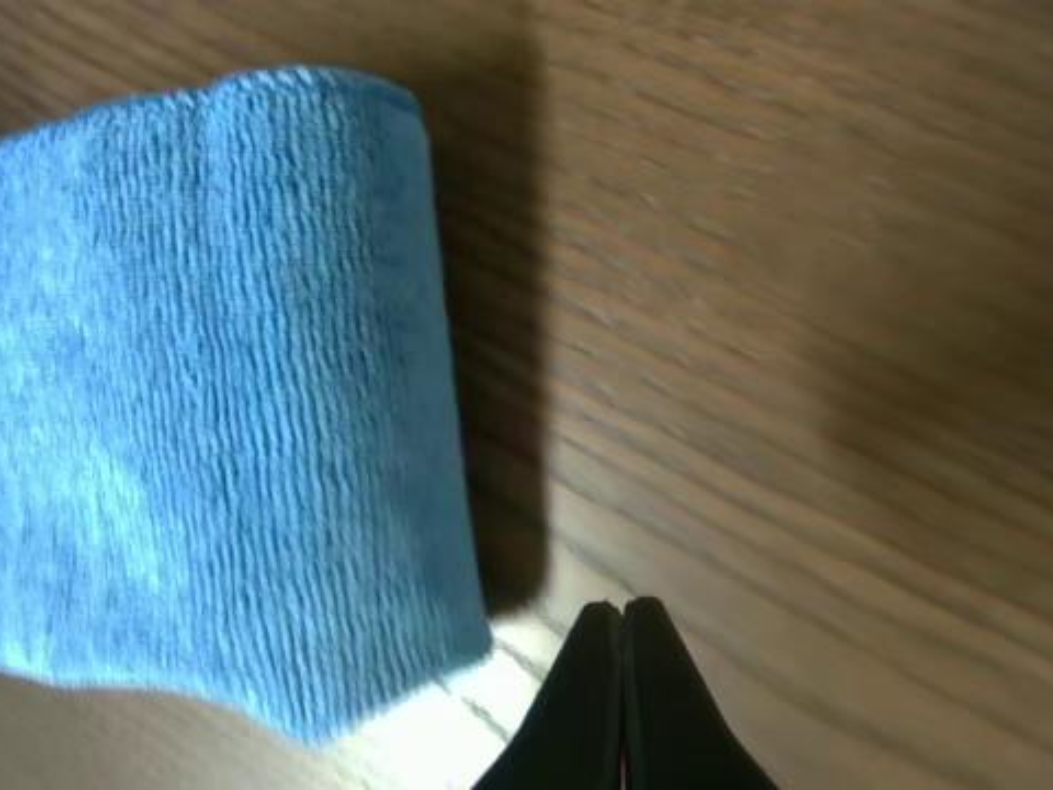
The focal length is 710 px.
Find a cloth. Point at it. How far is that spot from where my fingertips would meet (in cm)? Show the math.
Where the fingertips would meet: at (610, 653), depth ≈ 9.5 cm
Cloth: at (196, 538), depth ≈ 13.1 cm
Forward = object depth - fingertip depth = 13.1 - 9.5 = 3.6 cm
Right of the fingertips ≈ -7.7 cm
Down from the fingertips ≈ -0.8 cm
Distance = sqrt(forward^2 + right^2 + down^2) = sqrt(3.6^2 + (-7.7)^2 + (-0.8)^2) = 8.5 cm
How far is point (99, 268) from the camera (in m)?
0.133
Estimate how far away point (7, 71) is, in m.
0.181
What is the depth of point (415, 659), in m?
0.130
